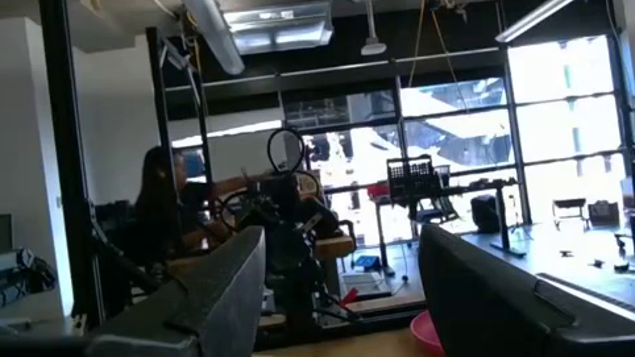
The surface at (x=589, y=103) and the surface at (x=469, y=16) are 1.620 m apart.
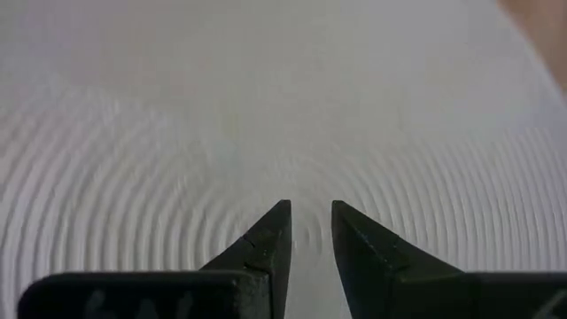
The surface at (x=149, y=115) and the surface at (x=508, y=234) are 0.187 m apart.
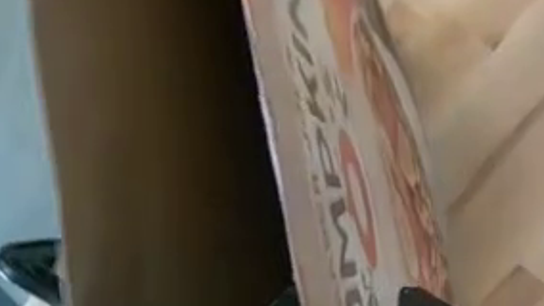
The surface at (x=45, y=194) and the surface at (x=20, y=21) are 0.389 m apart.
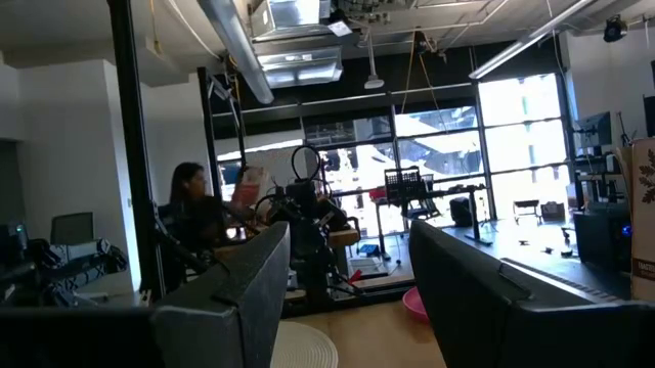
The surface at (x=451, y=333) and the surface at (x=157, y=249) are 0.800 m apart.
